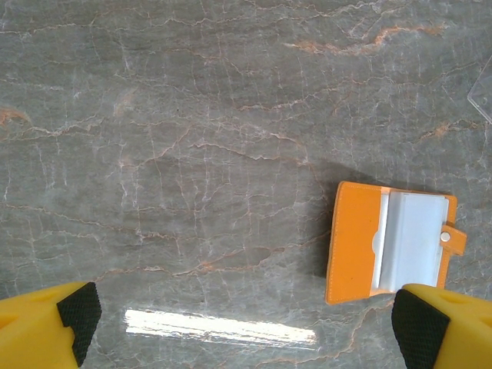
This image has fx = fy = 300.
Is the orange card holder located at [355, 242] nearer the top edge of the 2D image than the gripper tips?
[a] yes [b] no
a
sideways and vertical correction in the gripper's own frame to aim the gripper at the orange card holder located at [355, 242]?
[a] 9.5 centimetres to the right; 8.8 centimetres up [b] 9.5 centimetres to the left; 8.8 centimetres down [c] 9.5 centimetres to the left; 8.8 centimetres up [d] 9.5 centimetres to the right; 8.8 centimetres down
d
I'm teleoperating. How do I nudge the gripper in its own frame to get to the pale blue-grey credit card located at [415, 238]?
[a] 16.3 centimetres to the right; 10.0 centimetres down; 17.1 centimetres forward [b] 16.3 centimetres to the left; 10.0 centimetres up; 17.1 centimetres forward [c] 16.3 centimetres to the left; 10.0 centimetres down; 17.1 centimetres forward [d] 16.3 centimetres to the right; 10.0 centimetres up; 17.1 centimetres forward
a
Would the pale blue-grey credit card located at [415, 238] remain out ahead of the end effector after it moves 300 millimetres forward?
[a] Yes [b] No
b
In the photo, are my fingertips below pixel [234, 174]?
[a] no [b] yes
b
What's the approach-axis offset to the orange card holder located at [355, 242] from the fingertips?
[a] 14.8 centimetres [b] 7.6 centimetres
a
